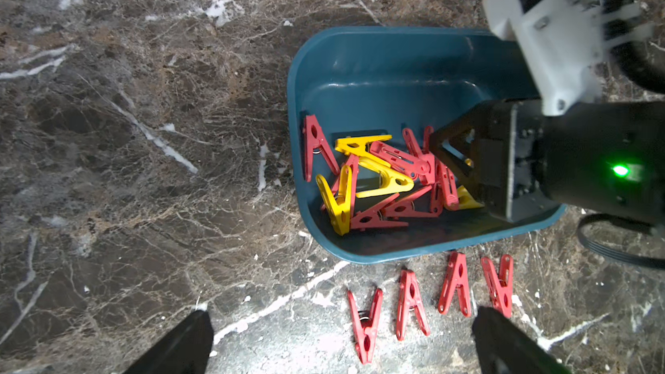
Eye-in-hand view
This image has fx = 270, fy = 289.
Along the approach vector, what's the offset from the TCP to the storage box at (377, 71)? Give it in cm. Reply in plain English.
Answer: The storage box at (377, 71) lies ahead of the gripper tips, along the gripper axis, by 21.4 cm.
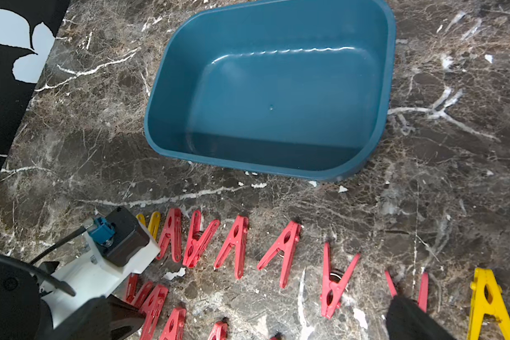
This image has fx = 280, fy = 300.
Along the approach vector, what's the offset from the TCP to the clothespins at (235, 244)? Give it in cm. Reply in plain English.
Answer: The clothespins at (235, 244) lies ahead of the gripper tips, along the gripper axis, by 15.3 cm.
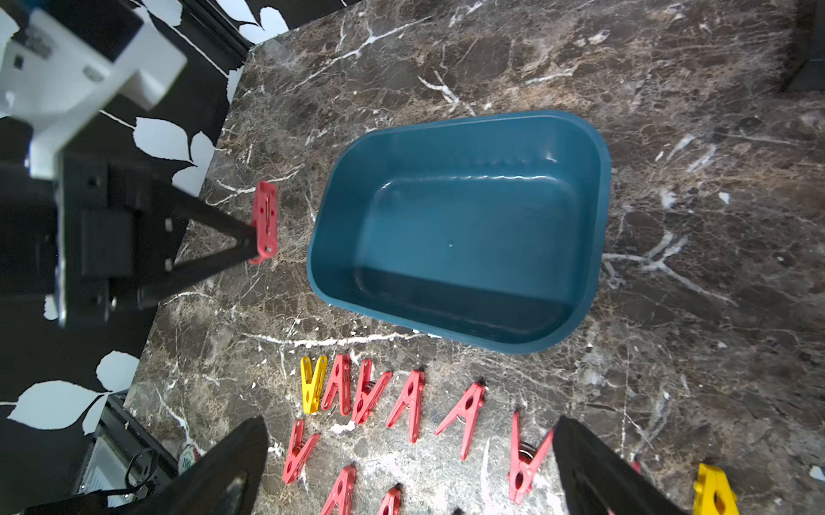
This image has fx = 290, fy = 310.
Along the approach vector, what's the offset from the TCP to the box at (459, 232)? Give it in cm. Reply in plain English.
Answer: The box at (459, 232) lies ahead of the gripper tips, along the gripper axis, by 20.8 cm.
